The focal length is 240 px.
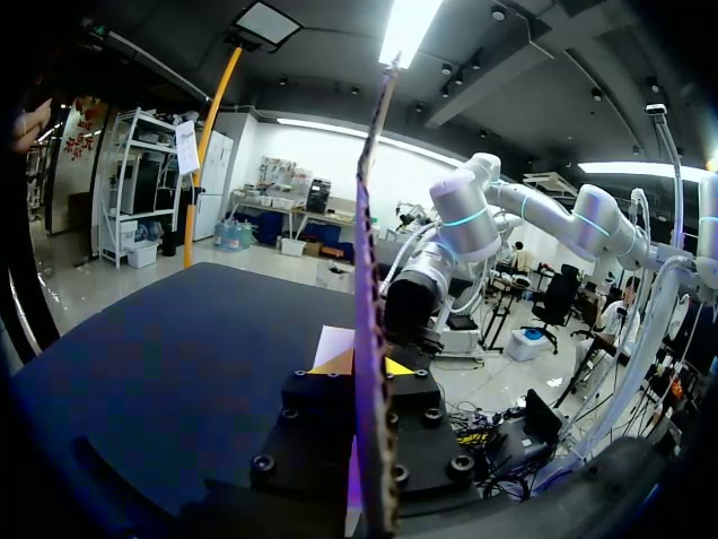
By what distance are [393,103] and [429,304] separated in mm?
4839

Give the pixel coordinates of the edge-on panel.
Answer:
(366, 259)

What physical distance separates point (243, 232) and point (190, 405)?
146.11 inches

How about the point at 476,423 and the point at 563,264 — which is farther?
the point at 563,264

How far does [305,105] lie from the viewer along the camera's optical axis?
3790mm

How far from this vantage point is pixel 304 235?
441.9 cm

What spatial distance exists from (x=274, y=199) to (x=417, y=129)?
306.8 centimetres

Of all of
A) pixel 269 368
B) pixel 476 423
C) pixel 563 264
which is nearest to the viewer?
pixel 269 368

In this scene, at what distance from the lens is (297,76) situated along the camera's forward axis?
3.272 m

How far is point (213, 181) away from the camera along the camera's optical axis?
346.2 cm

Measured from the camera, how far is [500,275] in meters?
1.944

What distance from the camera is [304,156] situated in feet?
14.633

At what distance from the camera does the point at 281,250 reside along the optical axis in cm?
399.2

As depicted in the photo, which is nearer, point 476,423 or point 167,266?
point 476,423

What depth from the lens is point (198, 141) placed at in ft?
9.074

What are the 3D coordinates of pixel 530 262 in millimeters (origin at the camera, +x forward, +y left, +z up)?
(4358, -3834, 129)

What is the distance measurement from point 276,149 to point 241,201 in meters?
1.383

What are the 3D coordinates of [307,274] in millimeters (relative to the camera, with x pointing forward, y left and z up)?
(3242, 709, -63)
